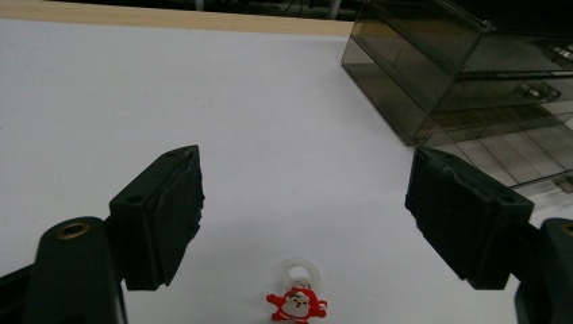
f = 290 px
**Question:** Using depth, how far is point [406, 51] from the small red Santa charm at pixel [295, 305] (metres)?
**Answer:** 0.215 m

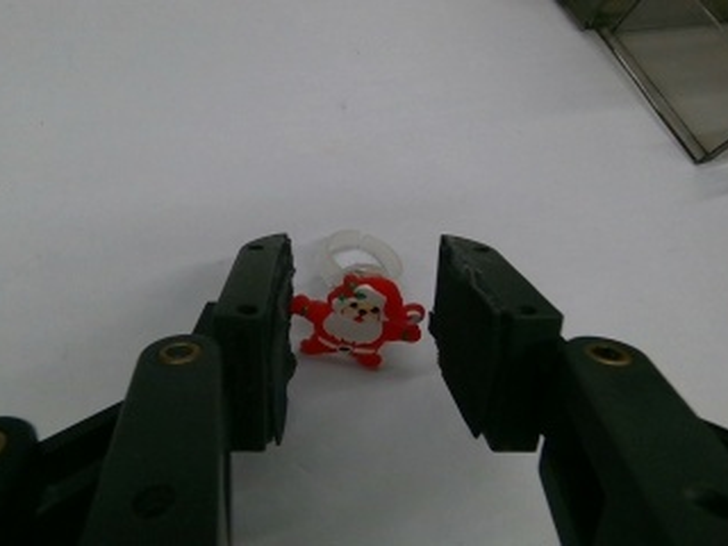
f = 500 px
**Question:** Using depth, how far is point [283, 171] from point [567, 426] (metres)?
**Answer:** 0.097 m

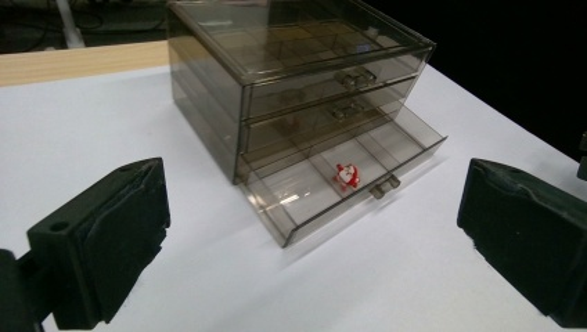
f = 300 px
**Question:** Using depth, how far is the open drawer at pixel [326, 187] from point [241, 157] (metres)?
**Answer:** 0.089 m

